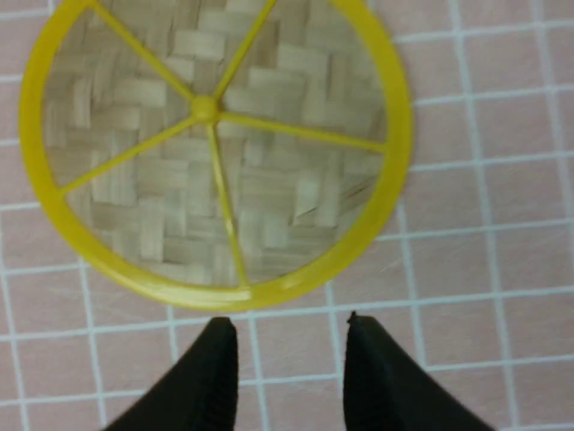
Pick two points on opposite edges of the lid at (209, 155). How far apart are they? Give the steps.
True span: about 21.3 cm
Edge pixels: (23, 155), (410, 155)
Span in the image = 410 - 23 = 387 px
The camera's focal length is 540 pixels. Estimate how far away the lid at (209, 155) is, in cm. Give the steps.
Depth = focal length * true span / span in the image = 540 * 21.3 / 387 = 29.7 cm
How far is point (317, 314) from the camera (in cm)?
31.1
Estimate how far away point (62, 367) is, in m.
0.316
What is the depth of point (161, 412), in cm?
7.8
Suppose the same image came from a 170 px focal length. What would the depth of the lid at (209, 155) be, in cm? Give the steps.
Depth = focal length * true span / span in the image = 170 * 21.3 / 387 = 9.4 cm
